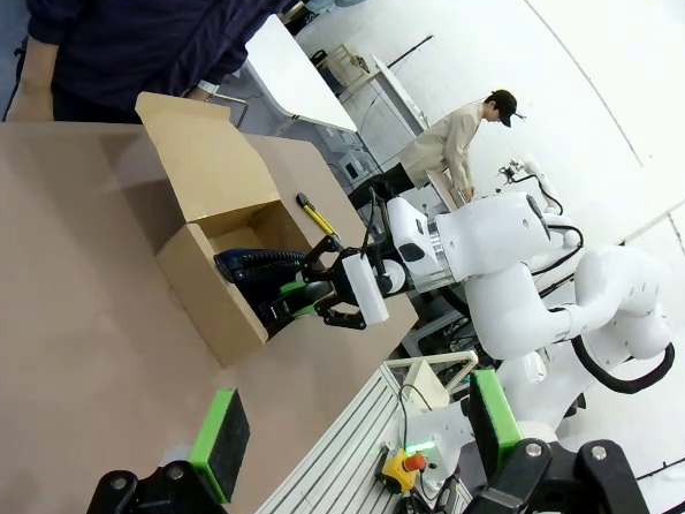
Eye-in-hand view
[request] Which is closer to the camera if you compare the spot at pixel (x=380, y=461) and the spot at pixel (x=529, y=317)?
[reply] the spot at pixel (x=529, y=317)
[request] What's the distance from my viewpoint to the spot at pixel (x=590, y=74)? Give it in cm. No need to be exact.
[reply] around 331 centimeters
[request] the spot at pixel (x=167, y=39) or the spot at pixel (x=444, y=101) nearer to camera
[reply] the spot at pixel (x=167, y=39)
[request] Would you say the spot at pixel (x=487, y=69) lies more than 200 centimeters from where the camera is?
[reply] yes
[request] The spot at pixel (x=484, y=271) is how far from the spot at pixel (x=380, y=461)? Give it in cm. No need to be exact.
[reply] around 61 centimeters
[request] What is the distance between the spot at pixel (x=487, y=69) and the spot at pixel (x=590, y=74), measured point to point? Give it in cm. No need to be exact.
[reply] around 105 centimeters
